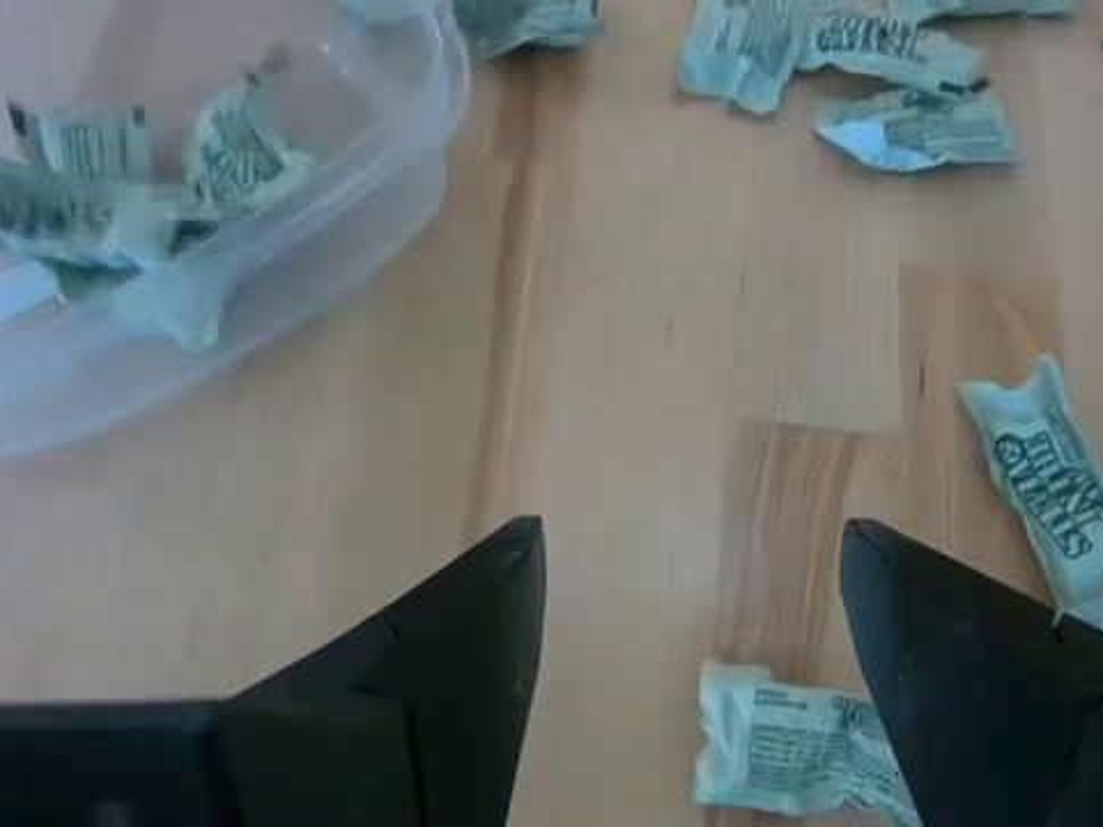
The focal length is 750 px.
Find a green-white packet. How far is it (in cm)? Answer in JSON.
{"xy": [911, 129], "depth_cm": 19.8}
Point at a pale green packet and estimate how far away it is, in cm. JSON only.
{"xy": [1065, 495], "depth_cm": 16.9}
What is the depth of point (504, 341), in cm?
17.9
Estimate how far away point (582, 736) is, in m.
0.153
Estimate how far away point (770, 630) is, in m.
0.163
